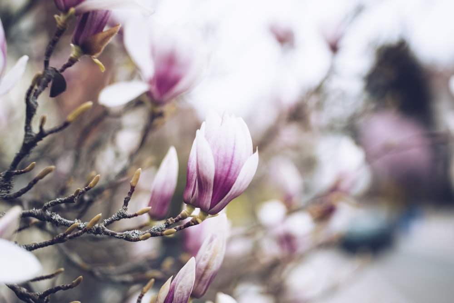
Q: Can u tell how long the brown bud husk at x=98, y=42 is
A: 32 millimeters
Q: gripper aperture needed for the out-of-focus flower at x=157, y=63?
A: 80 millimeters
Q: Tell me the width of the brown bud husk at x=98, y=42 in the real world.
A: 13 millimeters
